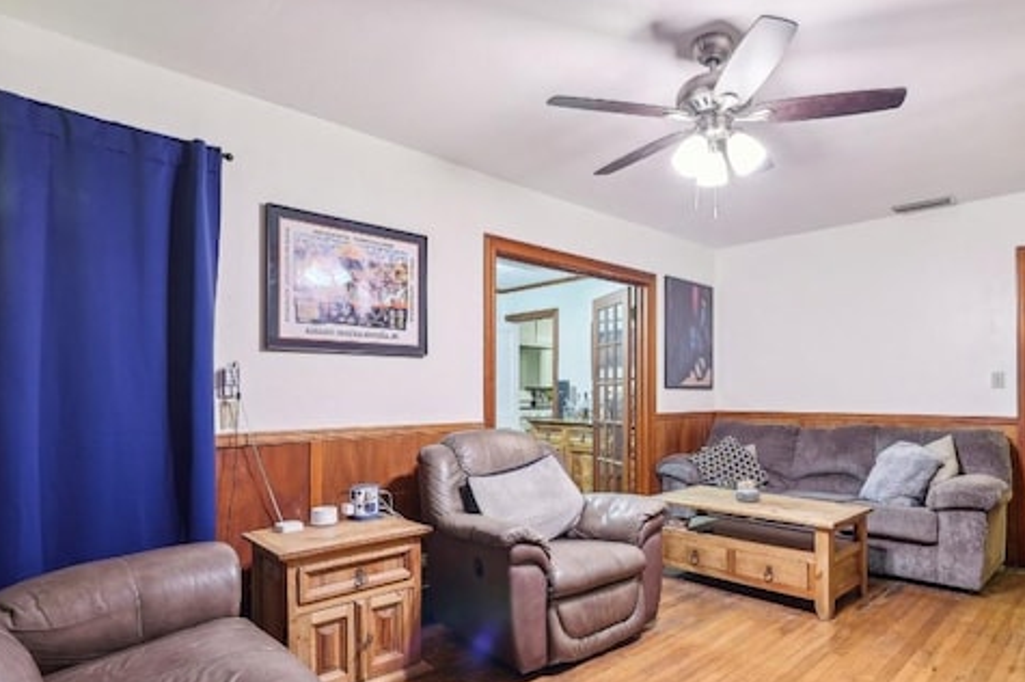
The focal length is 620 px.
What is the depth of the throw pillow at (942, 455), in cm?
394.2
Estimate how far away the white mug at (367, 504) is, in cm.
276.0
